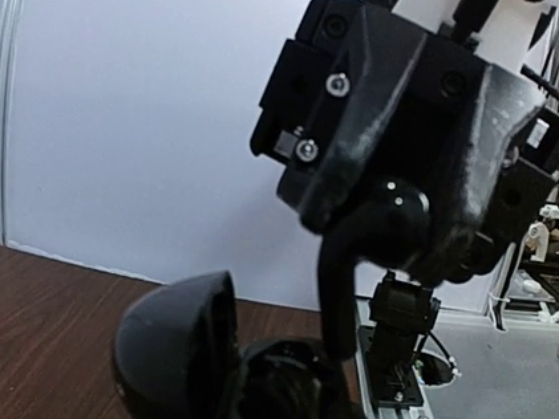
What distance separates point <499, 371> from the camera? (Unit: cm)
around 60.4 cm
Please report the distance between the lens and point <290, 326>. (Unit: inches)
around 27.4 in
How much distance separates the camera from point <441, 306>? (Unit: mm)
around 811 mm
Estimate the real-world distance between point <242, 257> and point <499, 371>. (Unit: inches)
around 18.9 in
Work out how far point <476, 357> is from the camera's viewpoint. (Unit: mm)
around 644 mm
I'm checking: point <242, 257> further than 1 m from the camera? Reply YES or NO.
NO
